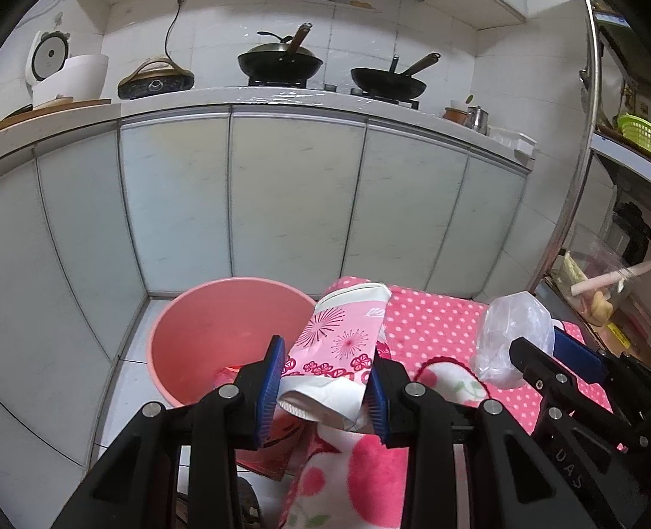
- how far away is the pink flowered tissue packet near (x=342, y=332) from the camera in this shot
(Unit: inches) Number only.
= 4.6
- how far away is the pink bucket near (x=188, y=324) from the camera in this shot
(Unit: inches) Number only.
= 12.8
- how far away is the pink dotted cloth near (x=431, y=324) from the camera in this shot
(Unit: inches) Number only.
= 13.4
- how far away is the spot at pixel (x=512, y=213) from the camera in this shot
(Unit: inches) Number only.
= 37.0
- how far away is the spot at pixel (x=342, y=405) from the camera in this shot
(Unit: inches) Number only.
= 3.3
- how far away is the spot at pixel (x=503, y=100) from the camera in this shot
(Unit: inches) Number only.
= 34.7
